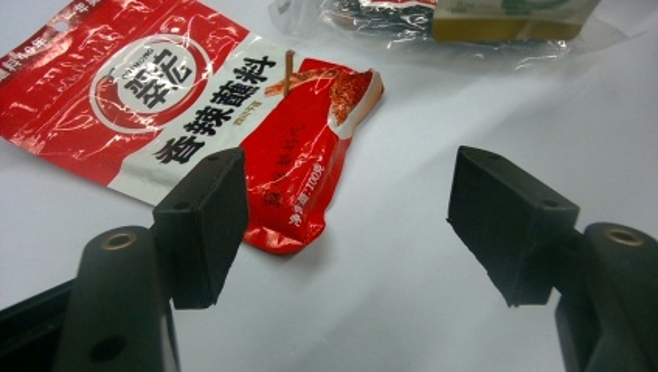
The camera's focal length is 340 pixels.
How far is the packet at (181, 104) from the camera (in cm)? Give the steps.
True span ≈ 21.0 cm
Opposite edges: (26, 42), (341, 169)
Apparent span = √((341 - 26)² + (169 - 42)²) = 340 px
Depth = focal length · true span / apparent span = 340 · 21.0 / 340 = 21.0 cm
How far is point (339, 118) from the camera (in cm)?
19.5
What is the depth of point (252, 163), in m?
0.179
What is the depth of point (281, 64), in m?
0.238
